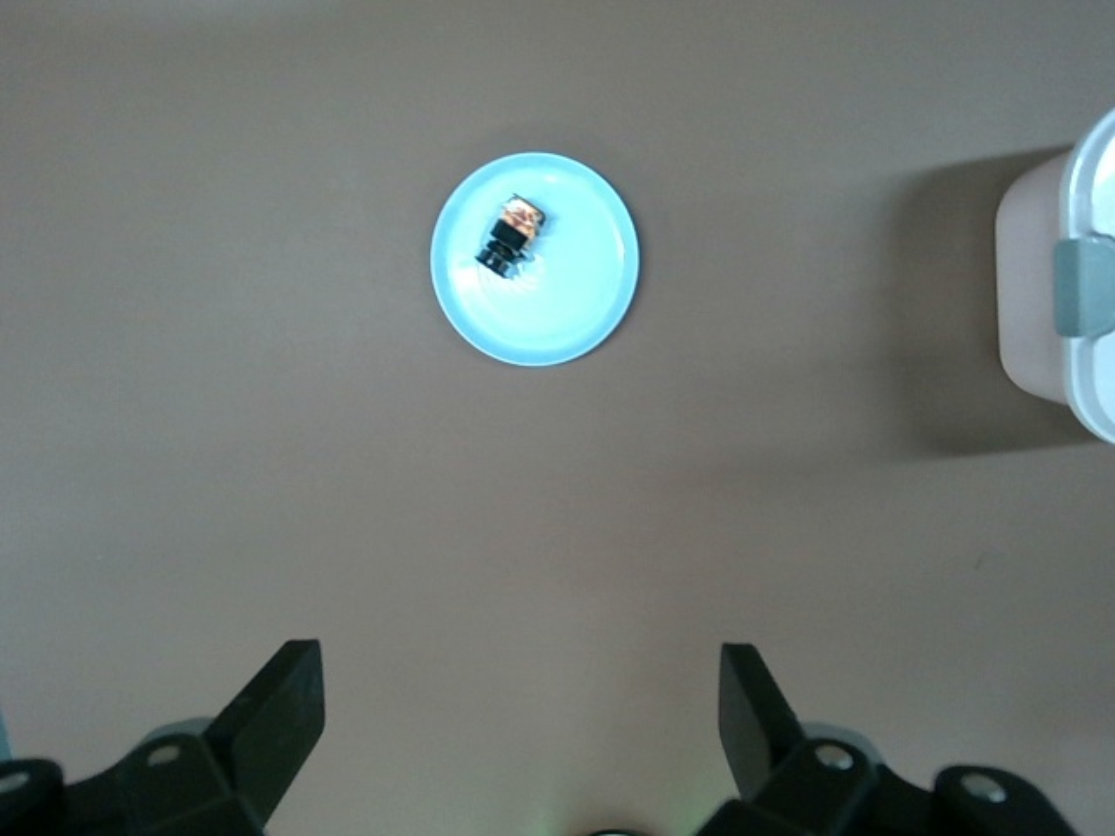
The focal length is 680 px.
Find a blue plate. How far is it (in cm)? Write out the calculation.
Location: (544, 314)
Edges: (534, 154), (534, 364)
Apparent size = 364 − 154 = 210 px
Real size ≈ 18.5 cm
Distance = focal length × real size ÷ apparent size = 680 × 18.5 ÷ 210 = 59.9 cm
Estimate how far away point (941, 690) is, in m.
0.655
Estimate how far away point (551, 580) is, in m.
0.667
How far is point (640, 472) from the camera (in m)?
0.642
